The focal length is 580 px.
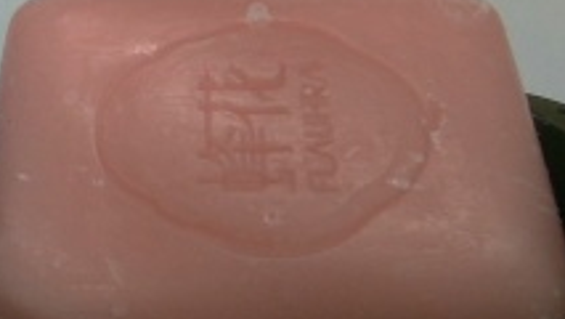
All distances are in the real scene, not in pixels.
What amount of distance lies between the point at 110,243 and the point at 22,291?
0.037ft

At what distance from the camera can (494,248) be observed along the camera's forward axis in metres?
0.072

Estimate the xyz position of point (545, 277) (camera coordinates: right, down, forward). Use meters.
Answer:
(0.030, 0.013, 0.072)

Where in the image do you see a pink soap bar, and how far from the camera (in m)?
[266, 171], 0.071 m

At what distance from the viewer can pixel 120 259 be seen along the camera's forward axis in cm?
6.6

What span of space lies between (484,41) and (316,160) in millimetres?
31

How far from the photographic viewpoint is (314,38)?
0.079 metres

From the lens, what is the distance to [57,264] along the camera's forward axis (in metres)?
0.065

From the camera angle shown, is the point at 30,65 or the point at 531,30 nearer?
the point at 30,65

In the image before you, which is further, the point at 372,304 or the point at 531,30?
the point at 531,30

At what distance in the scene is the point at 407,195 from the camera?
0.072m

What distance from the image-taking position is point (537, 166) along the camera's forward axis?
0.258 feet

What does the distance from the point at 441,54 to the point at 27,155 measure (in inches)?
2.23

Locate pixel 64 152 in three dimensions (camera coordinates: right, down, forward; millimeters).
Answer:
(-27, -1, 70)

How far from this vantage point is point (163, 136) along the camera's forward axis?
71mm

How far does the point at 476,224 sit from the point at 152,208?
3.8 centimetres

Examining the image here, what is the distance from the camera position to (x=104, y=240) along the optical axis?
0.067 meters
